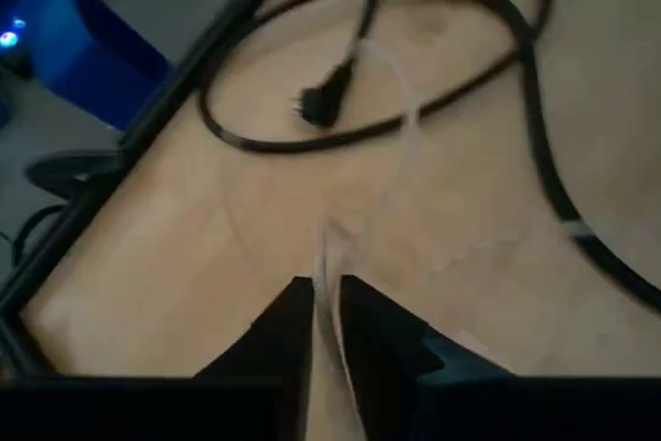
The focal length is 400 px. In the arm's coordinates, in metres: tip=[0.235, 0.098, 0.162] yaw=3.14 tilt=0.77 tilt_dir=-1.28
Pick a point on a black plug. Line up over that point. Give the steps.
Black plug: at (322, 101)
Where the gripper would land: (373, 346)
Error right in the picture ≈ -0.022 m
Error up in the picture ≈ 0.185 m
Picture right, in the arm's axes = (cos(yaw), sin(yaw)) = (cos(3.14), sin(3.14)) = (-1.000, 0.002)
Picture up, in the arm's axes = (-sin(yaw), cos(yaw)) = (-0.002, -1.000)
Move = error right · picture right + error up · picture up = -0.022 · (-1.000, 0.002) + 0.185 · (-0.002, -1.000) = (0.022, -0.185) m
New position = tip + move = (0.235, 0.098) + (0.022, -0.185) = (0.257, -0.087) m
Length of the move = √(0.022² + (-0.185)²) = 0.186 m
Lined up to begin with (within 0.02 m)? 0.186 ≥ 0.02, so no
